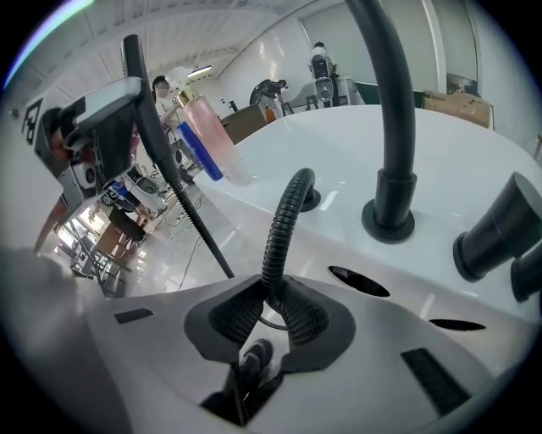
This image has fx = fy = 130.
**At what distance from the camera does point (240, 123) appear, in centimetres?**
120.1cm.

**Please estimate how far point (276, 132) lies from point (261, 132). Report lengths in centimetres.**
10.6cm.

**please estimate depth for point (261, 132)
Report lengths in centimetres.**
70.8cm.

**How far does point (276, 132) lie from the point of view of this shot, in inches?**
29.5in.

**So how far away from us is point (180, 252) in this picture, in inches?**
47.6in.

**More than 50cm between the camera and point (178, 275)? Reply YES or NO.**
YES.

